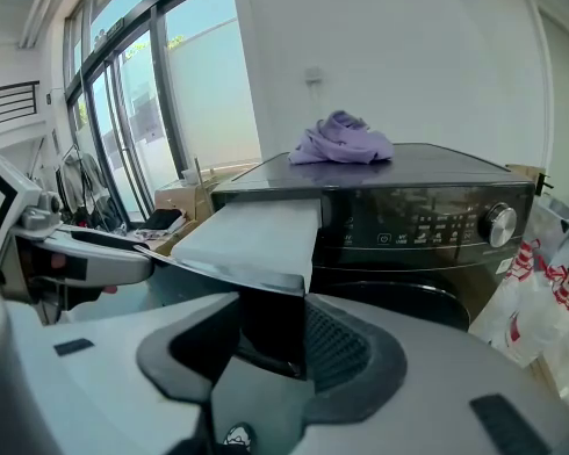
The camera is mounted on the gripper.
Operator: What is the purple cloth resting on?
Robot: The purple cloth is resting on top of the black washing machine.
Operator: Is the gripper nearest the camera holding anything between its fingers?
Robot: No, there doesn't appear to be anything held between its fingers.
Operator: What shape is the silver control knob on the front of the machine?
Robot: The silver knob is round.
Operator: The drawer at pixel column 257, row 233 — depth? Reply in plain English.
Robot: The drawer at pixel column 257, row 233 sits 17.7cm from the camera.
